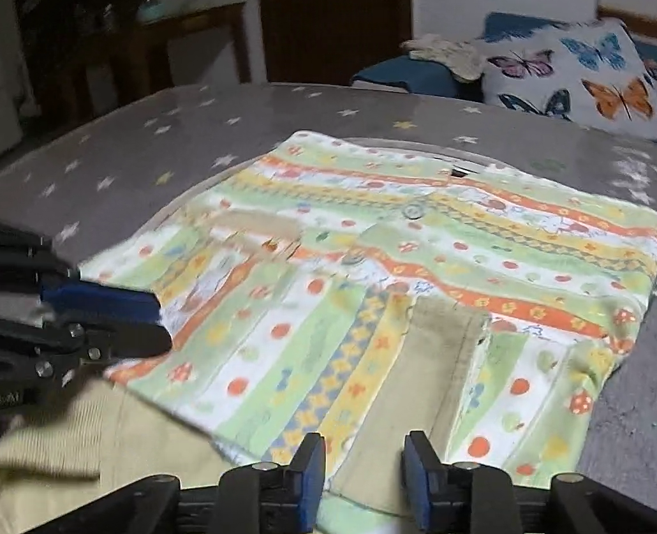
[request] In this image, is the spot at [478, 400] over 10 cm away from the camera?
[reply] yes
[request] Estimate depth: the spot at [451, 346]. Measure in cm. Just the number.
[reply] 19.4
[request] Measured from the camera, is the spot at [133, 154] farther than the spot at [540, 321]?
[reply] yes
